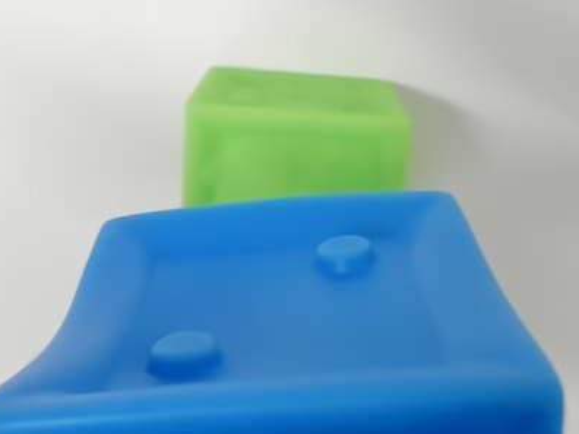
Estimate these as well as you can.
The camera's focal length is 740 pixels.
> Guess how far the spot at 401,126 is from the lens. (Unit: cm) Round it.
17 centimeters
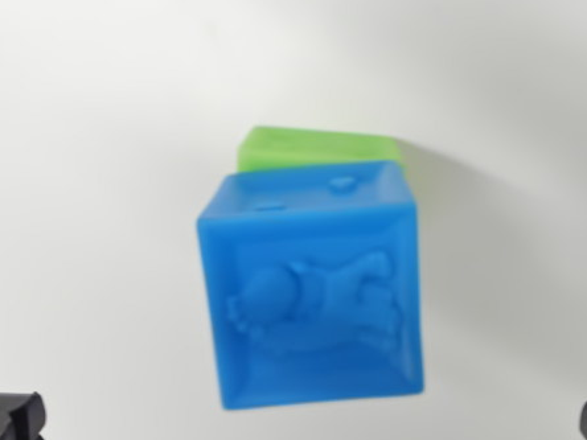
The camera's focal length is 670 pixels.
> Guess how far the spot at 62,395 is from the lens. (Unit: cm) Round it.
30 centimeters
